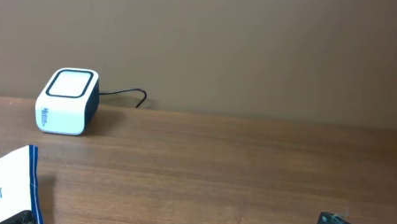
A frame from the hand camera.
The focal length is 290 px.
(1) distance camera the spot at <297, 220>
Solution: 36.1 centimeters
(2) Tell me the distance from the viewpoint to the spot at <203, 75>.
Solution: 60.9 centimeters
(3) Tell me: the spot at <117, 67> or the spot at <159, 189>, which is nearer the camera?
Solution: The spot at <159, 189>
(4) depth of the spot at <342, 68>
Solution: 59.8 centimeters
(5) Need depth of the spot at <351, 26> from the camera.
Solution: 56.5 centimeters
